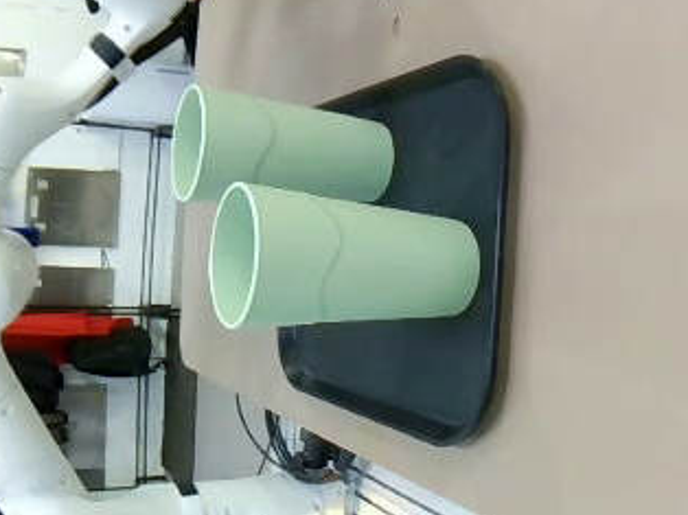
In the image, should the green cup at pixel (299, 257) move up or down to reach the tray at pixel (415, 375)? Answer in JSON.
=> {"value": "down"}
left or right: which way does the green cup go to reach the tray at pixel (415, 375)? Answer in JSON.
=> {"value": "right"}
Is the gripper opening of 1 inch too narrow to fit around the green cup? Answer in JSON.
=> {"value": true}
